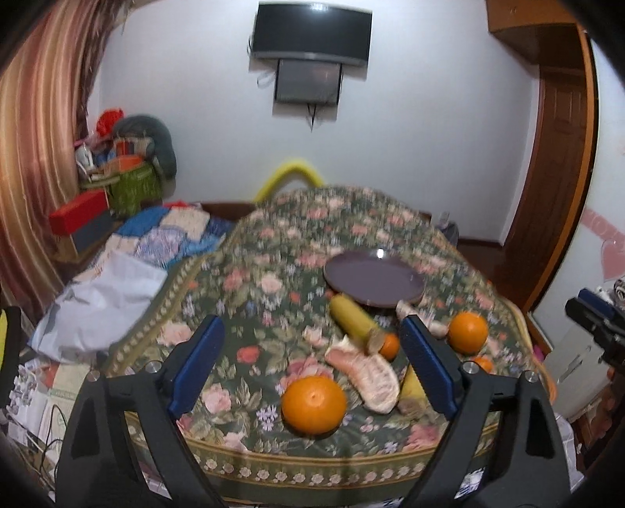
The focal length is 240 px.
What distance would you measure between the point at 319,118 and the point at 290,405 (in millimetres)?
1570

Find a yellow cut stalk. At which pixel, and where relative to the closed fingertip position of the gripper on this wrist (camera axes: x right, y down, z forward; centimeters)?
(354,320), offset (5.3, 5.3, 16.7)

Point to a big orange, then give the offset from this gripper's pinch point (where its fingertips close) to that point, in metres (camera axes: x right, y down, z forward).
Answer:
(314, 399), offset (0.001, 0.099, 0.059)

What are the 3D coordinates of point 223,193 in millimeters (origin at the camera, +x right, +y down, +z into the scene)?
(-642, -422, 1595)

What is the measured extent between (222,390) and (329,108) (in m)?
1.584

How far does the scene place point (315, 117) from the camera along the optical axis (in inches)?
54.50

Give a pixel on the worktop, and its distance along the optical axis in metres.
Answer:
(249, 281), 0.382 metres

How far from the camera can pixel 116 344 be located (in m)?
0.239

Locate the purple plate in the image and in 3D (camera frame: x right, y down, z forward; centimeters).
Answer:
[374, 282], at (11.5, 5.6, 44.2)

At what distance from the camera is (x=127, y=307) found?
44.1cm

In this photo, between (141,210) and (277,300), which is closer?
(277,300)

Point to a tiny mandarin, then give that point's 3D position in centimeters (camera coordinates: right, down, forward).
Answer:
(388, 346), at (9.6, 11.9, 27.9)

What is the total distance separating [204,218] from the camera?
97.0 centimetres

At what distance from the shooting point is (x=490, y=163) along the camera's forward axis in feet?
5.127

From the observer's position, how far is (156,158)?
1.281 m

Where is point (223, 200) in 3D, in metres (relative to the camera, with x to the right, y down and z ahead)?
(-0.649, -0.374, 1.623)

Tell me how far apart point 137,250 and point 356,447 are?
878 millimetres

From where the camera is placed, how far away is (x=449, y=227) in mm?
1590

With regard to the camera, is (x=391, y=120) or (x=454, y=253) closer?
(x=454, y=253)

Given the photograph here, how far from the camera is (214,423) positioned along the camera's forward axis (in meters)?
0.186

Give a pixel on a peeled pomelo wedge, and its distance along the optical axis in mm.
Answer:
(364, 373), 247 mm

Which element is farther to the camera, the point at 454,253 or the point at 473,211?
the point at 473,211

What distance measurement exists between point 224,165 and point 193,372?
1661 millimetres
